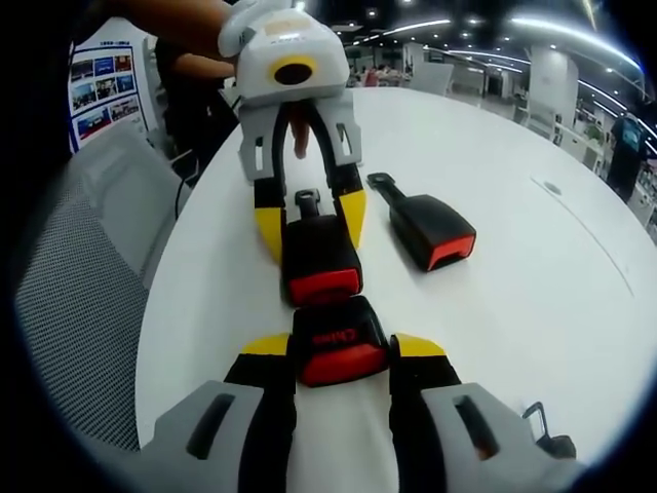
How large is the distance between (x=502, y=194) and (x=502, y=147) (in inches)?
10.37

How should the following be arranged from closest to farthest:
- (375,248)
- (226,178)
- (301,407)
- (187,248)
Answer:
(301,407) → (375,248) → (187,248) → (226,178)

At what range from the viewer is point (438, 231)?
0.486ft

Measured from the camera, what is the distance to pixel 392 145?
36.1 centimetres

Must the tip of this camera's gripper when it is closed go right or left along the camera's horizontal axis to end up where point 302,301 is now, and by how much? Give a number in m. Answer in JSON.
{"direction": "left", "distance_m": 0.024}

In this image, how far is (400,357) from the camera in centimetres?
8.2

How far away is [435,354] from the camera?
0.260ft

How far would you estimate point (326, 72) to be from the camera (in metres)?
0.104

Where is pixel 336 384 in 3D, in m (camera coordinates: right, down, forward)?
(0.001, 0.080, 0.104)

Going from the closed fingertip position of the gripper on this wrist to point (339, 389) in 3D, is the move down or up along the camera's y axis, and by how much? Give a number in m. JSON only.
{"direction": "down", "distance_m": 0.022}

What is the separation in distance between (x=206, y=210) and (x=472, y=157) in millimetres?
443

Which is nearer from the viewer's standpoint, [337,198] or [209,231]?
[337,198]

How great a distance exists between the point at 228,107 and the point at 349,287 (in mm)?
1108

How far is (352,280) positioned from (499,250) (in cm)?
15.1

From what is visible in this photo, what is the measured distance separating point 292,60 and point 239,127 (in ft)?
2.393

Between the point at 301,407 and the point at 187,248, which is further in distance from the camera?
the point at 187,248

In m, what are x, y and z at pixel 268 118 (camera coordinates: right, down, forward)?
(-0.052, -0.097, 0.144)

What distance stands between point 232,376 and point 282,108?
0.178 m

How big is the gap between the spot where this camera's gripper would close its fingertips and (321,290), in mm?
35

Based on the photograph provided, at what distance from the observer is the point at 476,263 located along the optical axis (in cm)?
15.7

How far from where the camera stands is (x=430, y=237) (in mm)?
147

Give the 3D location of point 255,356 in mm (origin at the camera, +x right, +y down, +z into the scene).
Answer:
(-35, 49, 81)

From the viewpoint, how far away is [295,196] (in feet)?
0.798

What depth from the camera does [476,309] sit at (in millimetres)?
128

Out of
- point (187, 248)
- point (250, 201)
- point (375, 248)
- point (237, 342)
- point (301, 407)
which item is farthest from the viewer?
point (250, 201)

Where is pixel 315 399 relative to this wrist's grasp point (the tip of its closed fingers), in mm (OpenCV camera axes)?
(-15, 27, -26)
